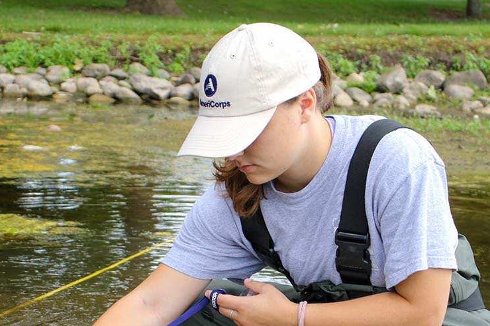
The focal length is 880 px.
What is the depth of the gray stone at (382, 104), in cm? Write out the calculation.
Endpoints: (373, 103), (392, 105)
True size ≈ 24.8 cm
Size in the image = sqrt((392 - 373)^2 + (105 - 103)^2) = 19 px
Distance = focal length * true size / size in the image = 880 * 24.8 / 19 = 1148.6 cm
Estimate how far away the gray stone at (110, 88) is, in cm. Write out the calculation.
Endpoints: (109, 77), (109, 97)
True size ≈ 28.3 cm
Size in the image = 97 - 77 = 20 px
Distance = focal length * true size / size in the image = 880 * 28.3 / 20 = 1245.2 cm
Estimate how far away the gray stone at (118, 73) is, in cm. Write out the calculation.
Endpoints: (110, 70), (127, 77)
True size ≈ 27.8 cm
Size in the image = sqrt((127 - 110)^2 + (77 - 70)^2) = 18 px
Distance = focal length * true size / size in the image = 880 * 27.8 / 18 = 1359.1 cm
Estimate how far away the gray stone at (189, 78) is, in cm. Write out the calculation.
Endpoints: (178, 79), (198, 79)
True size ≈ 30.2 cm
Size in the image = 198 - 178 = 20 px
Distance = focal length * true size / size in the image = 880 * 30.2 / 20 = 1328.8 cm
